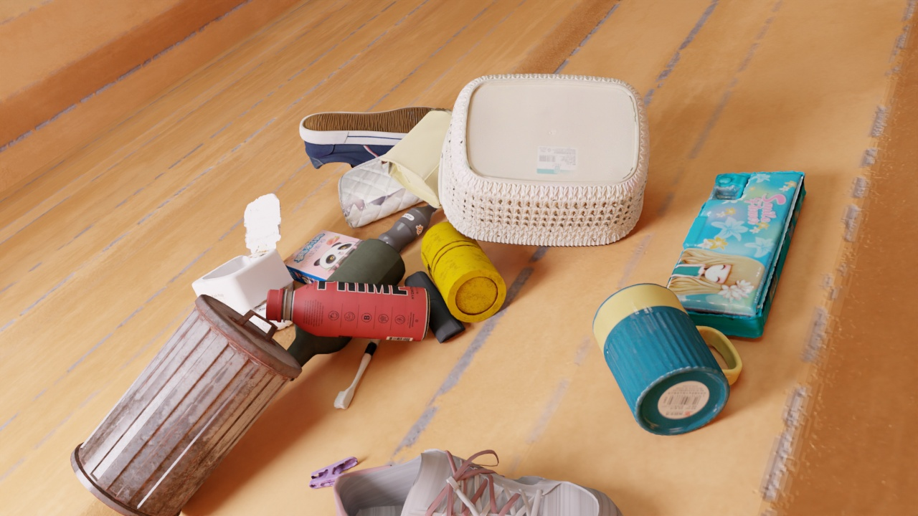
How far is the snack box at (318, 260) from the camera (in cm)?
94.6
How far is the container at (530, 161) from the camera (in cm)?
74.5
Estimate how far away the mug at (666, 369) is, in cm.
56.0
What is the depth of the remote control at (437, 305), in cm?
79.1
